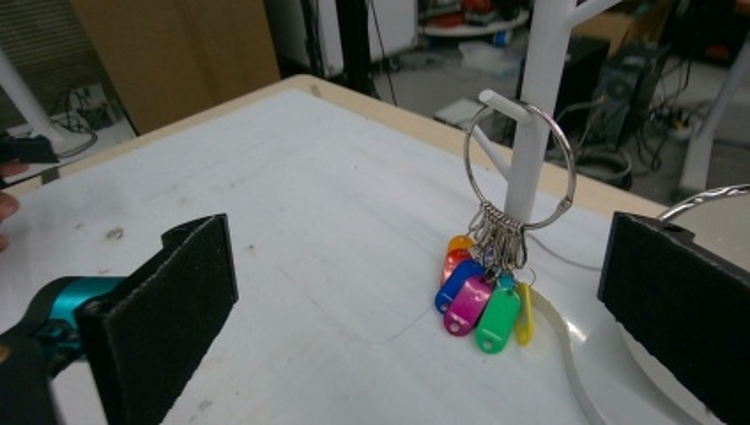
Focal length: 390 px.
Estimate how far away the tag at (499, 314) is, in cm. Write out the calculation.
Real size: about 4.8 cm
Edge pixels: (484, 352), (511, 288)
Size in pixels = sqrt((511 - 484)^2 + (352 - 288)^2) = 69 px
Distance = focal length * real size / size in pixels = 390 * 4.8 / 69 = 27.1 cm
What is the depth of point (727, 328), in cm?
6.3
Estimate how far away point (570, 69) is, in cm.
143.4
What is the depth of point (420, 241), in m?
0.348
